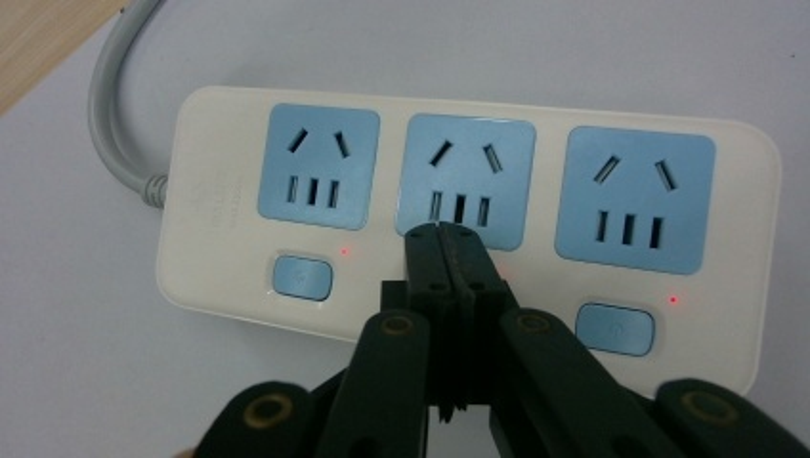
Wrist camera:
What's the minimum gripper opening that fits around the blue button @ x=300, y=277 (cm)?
1.1 cm.
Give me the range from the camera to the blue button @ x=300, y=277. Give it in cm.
11.8 cm.
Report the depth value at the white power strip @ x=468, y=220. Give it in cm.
10.9 cm.
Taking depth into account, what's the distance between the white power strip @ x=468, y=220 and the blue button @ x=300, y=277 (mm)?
50 mm.
